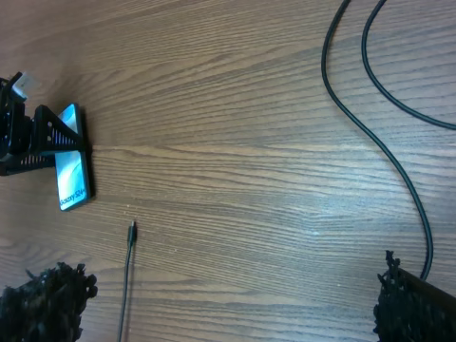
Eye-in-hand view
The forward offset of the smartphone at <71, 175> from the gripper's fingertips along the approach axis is 34.3cm.
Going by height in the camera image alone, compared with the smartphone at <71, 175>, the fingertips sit lower.
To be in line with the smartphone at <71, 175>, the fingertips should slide 24.8cm left.
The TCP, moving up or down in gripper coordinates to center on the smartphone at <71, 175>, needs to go 12.8cm down.
